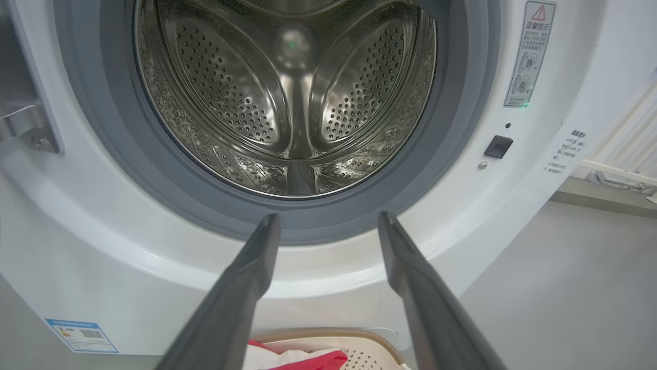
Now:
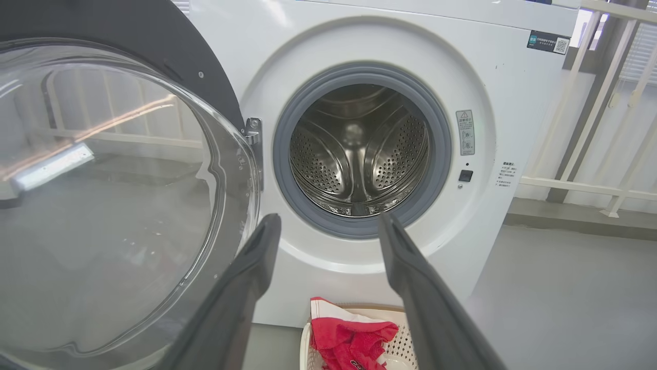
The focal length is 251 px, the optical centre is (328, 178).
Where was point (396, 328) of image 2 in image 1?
[346, 357]
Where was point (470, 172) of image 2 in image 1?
[507, 142]
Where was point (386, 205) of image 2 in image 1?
[345, 191]
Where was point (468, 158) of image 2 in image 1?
[514, 113]
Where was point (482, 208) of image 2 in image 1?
[508, 205]
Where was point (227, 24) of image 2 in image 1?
out of view
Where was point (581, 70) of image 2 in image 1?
hidden
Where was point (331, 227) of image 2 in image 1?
[240, 230]
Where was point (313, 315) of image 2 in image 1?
out of view
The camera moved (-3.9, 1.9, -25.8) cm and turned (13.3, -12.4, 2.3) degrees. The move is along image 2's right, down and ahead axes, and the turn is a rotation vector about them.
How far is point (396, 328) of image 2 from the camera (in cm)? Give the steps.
Match in image 1: (346, 357)
Lens distortion: small
With the camera's turn undone = (346, 357) rotated by (-13.3, 12.4, -2.3) degrees = (425, 476)
Disparity in y = 476 - 328 = 148 px
Pixels from centre = 476 - 178 = 298 px
Depth = (focal length * move down - pixels from centre * move ahead) / disparity = (251 * 1.9 - 298 * (-25.8)) / 148 = (476.9 - (-7688.4)) / 148 = 8165.3 / 148 = 55.2 cm
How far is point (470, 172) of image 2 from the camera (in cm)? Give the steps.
Match in image 1: (507, 142)
Lens distortion: small
With the camera's turn undone = (507, 142) rotated by (-13.3, 12.4, -2.3) degrees = (602, 190)
Disparity in x = 602 - 470 = 132 px
Pixels from centre = 602 - 328 = 274 px
Depth = (focal length * move right - pixels from centre * move ahead) / disparity = (251 * (-3.9) - 274 * (-25.8)) / 132 = (-978.9 - (-7069.2)) / 132 = 6090.3 / 132 = 46.1 cm
